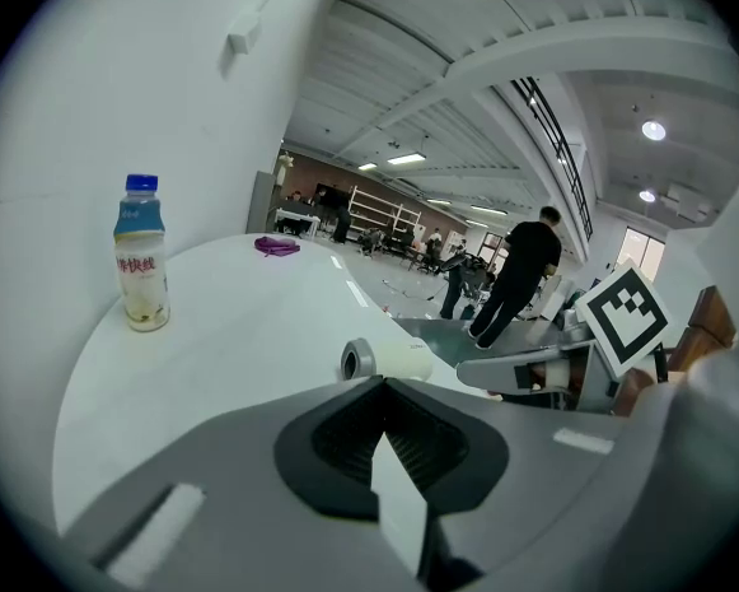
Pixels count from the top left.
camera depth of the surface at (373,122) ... 100.0 in
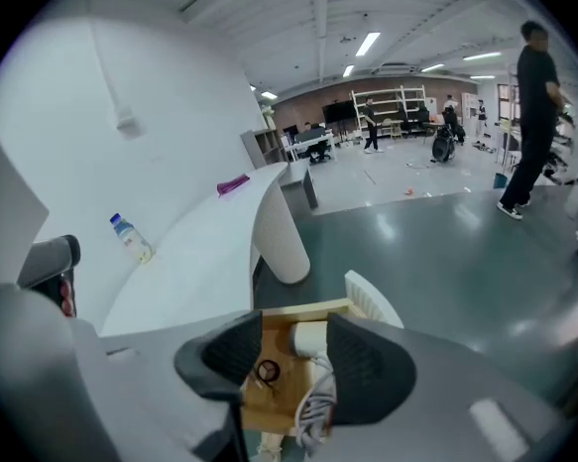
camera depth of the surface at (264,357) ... 11.6 in
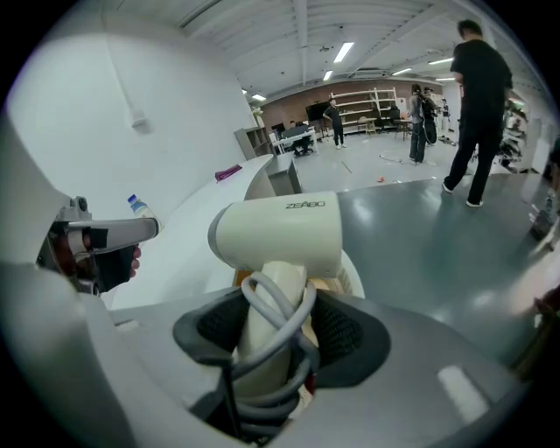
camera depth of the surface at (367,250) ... 35.5 in
